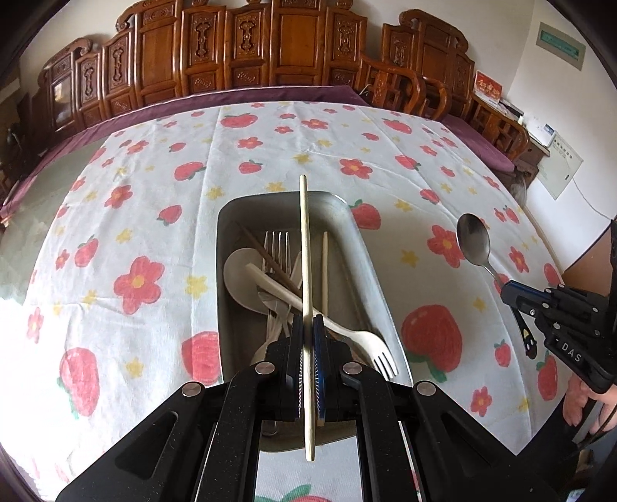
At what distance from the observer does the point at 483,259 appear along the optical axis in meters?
0.182

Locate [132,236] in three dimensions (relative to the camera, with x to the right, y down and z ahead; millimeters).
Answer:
(-224, -34, 242)

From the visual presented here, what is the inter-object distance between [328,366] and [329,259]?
176mm

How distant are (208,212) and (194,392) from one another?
251 mm

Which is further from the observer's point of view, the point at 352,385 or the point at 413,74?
the point at 413,74

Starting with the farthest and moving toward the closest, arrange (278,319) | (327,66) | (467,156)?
(327,66) → (467,156) → (278,319)

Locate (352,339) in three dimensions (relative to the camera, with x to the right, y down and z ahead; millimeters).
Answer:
(36, 62, 185)

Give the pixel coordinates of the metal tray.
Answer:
(386, 309)

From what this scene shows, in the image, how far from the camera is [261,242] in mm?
238

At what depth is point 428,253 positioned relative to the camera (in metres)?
0.274

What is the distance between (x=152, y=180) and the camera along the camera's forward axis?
302 millimetres

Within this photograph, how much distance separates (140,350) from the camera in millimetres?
173

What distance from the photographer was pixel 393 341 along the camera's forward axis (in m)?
0.160

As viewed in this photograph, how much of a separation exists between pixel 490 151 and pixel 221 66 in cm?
136.6

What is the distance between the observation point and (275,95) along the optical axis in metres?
0.816

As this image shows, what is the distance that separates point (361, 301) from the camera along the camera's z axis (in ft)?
0.712

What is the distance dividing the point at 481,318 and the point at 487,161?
0.969 meters

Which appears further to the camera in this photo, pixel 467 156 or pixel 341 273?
pixel 467 156
